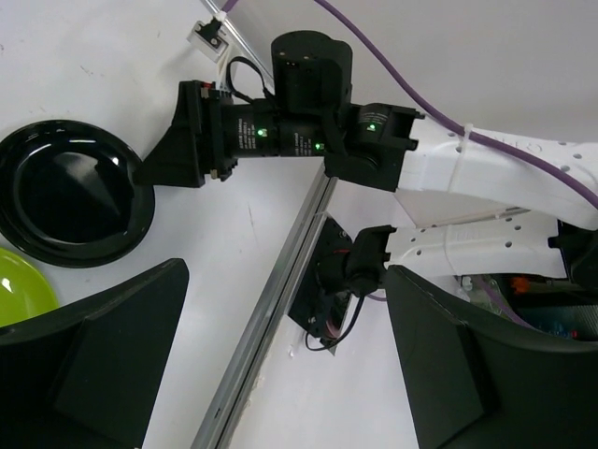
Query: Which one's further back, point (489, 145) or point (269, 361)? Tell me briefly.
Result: Looks like point (269, 361).
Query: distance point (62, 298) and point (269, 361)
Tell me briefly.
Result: Best guess: 265 millimetres.
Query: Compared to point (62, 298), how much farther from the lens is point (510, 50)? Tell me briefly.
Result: Depth difference is 177 millimetres.
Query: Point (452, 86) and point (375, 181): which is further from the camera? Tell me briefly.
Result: Point (452, 86).
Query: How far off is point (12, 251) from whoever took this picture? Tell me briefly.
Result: The depth is 325 millimetres.
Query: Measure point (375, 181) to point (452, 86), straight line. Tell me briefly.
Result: About 353 millimetres.
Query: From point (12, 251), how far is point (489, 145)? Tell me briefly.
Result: Just about 433 millimetres.
